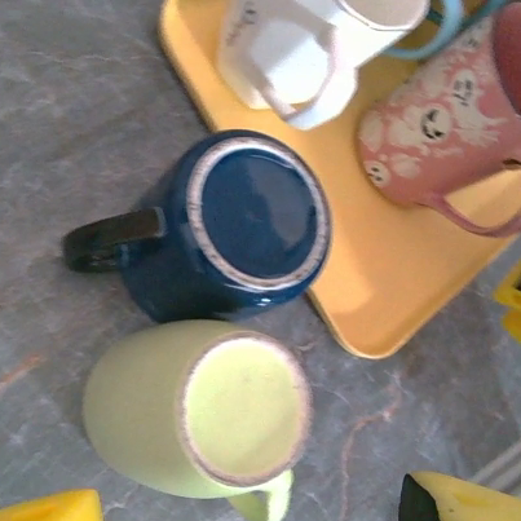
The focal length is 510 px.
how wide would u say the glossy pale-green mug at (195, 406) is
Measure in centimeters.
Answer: 7.1cm
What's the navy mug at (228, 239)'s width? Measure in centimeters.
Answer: 7.3cm
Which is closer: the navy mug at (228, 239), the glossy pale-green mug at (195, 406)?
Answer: the glossy pale-green mug
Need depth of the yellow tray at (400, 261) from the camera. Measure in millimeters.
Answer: 375mm
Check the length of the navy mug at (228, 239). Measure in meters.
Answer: 0.113m
